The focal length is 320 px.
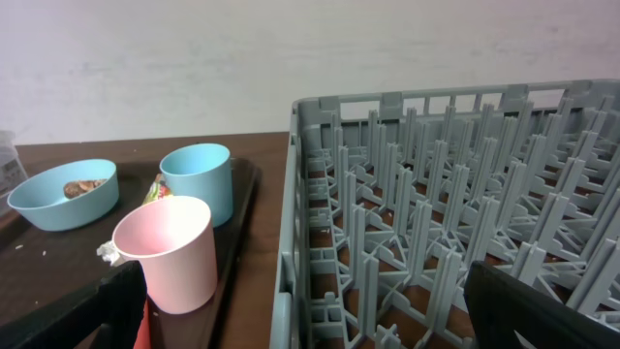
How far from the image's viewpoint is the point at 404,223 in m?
0.324

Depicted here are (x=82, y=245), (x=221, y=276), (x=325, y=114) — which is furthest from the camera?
(x=325, y=114)

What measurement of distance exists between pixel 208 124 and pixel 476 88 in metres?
0.476

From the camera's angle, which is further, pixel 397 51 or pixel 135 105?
pixel 135 105

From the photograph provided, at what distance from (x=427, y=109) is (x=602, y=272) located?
30.5 cm

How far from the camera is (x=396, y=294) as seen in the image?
0.267 m

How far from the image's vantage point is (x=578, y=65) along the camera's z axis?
54.4cm

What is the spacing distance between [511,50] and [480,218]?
1.396ft

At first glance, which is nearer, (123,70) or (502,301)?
(502,301)

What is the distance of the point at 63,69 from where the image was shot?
0.583 meters

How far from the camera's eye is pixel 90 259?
343mm

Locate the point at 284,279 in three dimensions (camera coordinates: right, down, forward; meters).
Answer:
(-0.014, 0.064, 0.188)

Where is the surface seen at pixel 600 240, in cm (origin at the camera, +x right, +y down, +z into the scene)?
(26.3, 6.1, 27.9)

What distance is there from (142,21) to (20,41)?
9.24 inches

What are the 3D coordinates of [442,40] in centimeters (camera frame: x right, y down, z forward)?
(23.1, -22.6, 53.3)

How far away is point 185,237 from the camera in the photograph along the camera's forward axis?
29.8cm

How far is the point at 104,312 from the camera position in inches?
2.87

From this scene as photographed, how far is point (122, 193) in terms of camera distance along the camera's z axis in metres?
0.457

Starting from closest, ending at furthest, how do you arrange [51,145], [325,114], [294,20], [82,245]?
1. [82,245]
2. [325,114]
3. [294,20]
4. [51,145]

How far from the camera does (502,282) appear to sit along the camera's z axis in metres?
0.076

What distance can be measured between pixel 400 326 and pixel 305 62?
45.0cm

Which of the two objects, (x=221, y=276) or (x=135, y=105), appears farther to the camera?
(x=135, y=105)

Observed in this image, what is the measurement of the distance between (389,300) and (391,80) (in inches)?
16.45
